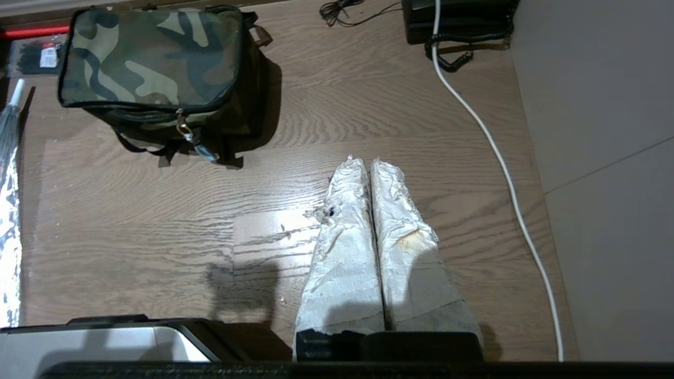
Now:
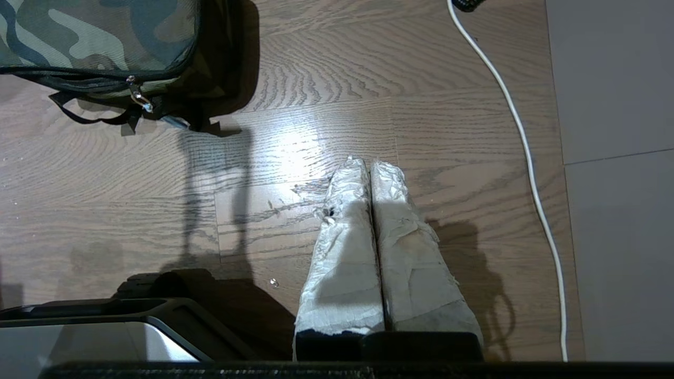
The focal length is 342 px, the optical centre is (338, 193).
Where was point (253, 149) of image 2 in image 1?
[270, 180]
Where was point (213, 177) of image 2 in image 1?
[234, 203]
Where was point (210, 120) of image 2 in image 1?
[235, 155]
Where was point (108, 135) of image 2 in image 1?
[147, 166]
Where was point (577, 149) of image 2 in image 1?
[552, 178]
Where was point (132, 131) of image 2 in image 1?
[168, 164]
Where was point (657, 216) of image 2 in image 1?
[618, 221]
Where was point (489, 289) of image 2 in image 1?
[485, 309]
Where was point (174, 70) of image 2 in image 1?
[215, 104]
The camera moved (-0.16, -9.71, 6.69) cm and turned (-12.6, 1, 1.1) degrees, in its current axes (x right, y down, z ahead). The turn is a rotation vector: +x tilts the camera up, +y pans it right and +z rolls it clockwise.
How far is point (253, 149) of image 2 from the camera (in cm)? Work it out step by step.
In image 1: (270, 180)
Lens distortion: small
Without the rotation = (270, 180) rotated by (12.6, -1, -1.1) degrees = (260, 104)
Disparity in y = 104 - 149 = -45 px
Pixels from centre = 104 - 193 = -89 px
Depth = (focal length * move down - pixels from centre * move ahead) / disparity = (342 * (-9.71) - (-89) * 6.69) / (-45) = (-3320.82 - (-595.41)) / (-45) = -2725.41 / (-45) = 60.6 cm
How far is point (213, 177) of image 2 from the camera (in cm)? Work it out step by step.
In image 1: (234, 203)
Lens distortion: small
Without the rotation = (234, 203) rotated by (12.6, -1, -1.1) degrees = (225, 129)
Disparity in y = 129 - 177 = -48 px
Pixels from centre = 129 - 193 = -64 px
Depth = (focal length * move down - pixels from centre * move ahead) / disparity = (342 * (-9.71) - (-64) * 6.69) / (-48) = (-3320.82 - (-428.16)) / (-48) = -2892.66 / (-48) = 60.3 cm
